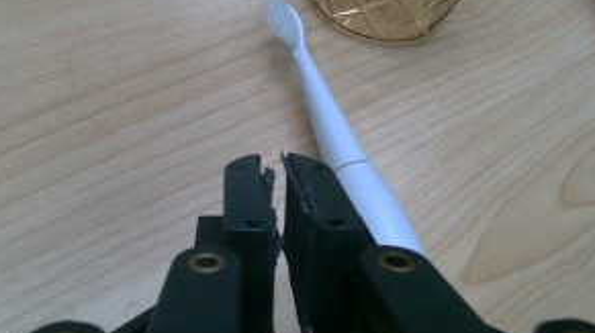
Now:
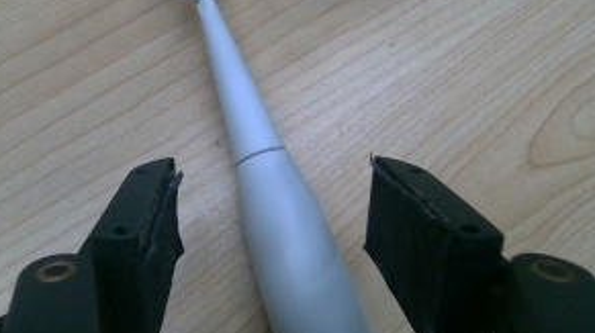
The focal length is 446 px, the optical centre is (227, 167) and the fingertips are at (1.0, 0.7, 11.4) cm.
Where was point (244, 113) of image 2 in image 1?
[337, 132]
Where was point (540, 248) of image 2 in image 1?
[580, 271]
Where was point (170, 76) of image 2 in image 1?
[263, 107]
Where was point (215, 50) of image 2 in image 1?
[310, 85]
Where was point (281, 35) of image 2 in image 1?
[353, 86]
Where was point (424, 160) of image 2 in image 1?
[476, 192]
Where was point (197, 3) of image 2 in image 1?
[292, 50]
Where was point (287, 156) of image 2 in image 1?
[373, 168]
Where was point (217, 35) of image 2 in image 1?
[311, 74]
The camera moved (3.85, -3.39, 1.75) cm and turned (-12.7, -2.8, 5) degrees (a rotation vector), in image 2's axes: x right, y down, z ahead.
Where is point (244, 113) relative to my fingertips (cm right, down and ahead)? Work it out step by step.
Match in image 1: (337, 132)
Lens distortion: small
Corrected for the turn = (337, 132) rotated by (12.7, 2.8, -5) degrees = (358, 17)
Parallax in x = 358 - 244 = 114 px
Pixels from centre = 358 - 227 = 131 px
Depth = (focal length × move right - pixels from centre × move ahead) / parallax = (446 × 3.85 - 131 × 1.75) / 114 = (1717.1 - 229.25) / 114 = 1487.85 / 114 = 13.1 cm
Right of the camera = (x - centre x) × depth / focal length = (244 - 227) × 13.1 / 446 = 0.5 cm
Down from the camera = (y - centre y) × depth / focal length = (113 - 167) × 13.1 / 446 = -1.6 cm
From the fingertips = (right, down, depth) - fingertips = (0.5, -1.6, 13.1) - (1.0, 0.7, 11.4) = (-0.5, -2.3, 1.7) cm
Between the fingers? no
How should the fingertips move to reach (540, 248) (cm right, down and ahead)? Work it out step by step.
Match in image 1: (580, 271)
Lens distortion: small
Corrected for the turn = (580, 271) rotated by (12.7, 2.8, -5) degrees = (613, 140)
Parallax in y = 140 - 248 = -108 px
Pixels from centre = 140 - 167 = -27 px
Depth = (focal length × move down - pixels from centre × move ahead) / parallax = (446 × (-3.39) - (-27) × 1.75) / (-108) = (-1511.94 - (-47.25)) / (-108) = -1464.69 / (-108) = 13.6 cm
Right of the camera = (x - centre x) × depth / focal length = (540 - 227) × 13.6 / 446 = 9.5 cm
Down from the camera = (y - centre y) × depth / focal length = (248 - 167) × 13.6 / 446 = 2.5 cm
From the fingertips = (right, down, depth) - fingertips = (9.5, 2.5, 13.6) - (1.0, 0.7, 11.4) = (8.5, 1.8, 2.2) cm
Between the fingers? no
